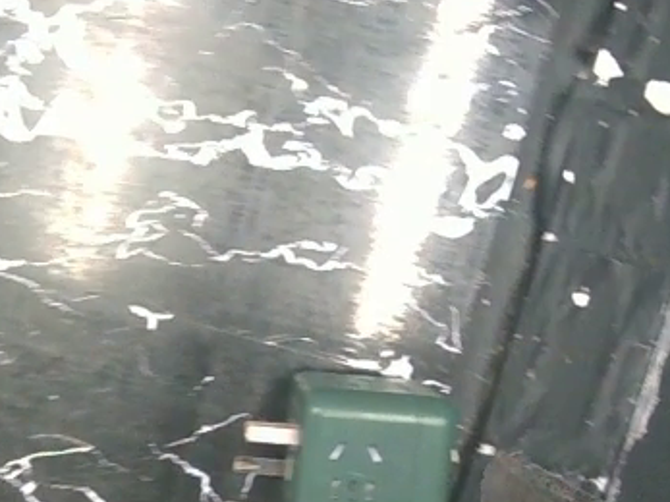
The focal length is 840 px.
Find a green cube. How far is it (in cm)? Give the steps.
Location: (371, 466)
Edge pixels: (293, 453), (449, 463)
Apparent span = sqrt((449 - 293)**2 + (463 - 453)**2) = 156 px
Physical span ~ 5.8 cm
Depth = focal length * physical span / apparent span = 840 * 5.8 / 156 = 31.2 cm
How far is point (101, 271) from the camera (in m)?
0.35
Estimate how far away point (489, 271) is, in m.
0.36
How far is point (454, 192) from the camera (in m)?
0.35
